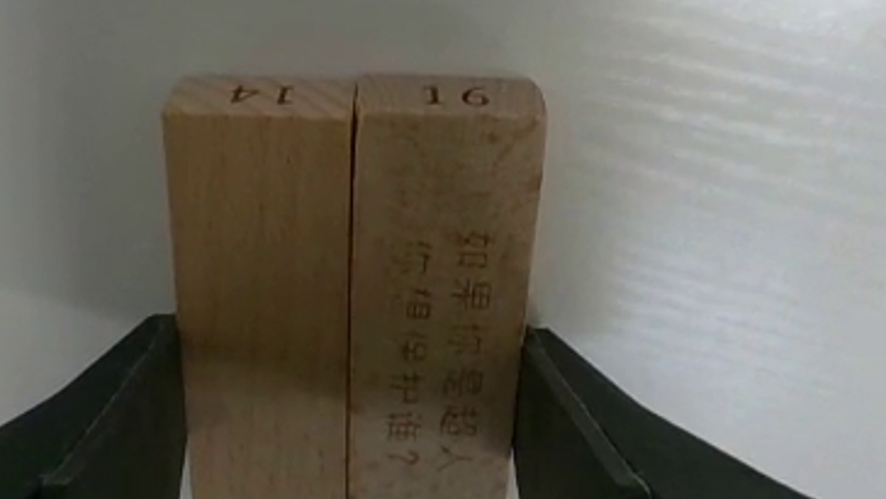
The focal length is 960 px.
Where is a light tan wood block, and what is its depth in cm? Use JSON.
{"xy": [256, 144], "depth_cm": 12.3}
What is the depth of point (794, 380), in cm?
15.0
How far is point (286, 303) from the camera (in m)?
0.133
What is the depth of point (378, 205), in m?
0.125
